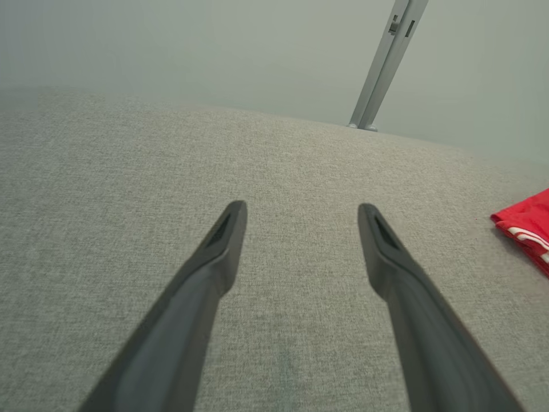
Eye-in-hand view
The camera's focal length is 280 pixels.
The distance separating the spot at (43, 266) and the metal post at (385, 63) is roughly 685 millimeters.
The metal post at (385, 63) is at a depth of 609 millimeters.
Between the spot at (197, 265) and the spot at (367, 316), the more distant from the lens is the spot at (367, 316).
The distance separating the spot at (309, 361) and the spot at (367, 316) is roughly 49 millimeters.
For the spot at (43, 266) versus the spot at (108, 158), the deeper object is the spot at (108, 158).
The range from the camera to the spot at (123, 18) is 470 millimeters.
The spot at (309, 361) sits 157 millimeters from the camera.
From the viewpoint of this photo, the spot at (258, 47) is 554 millimeters away.
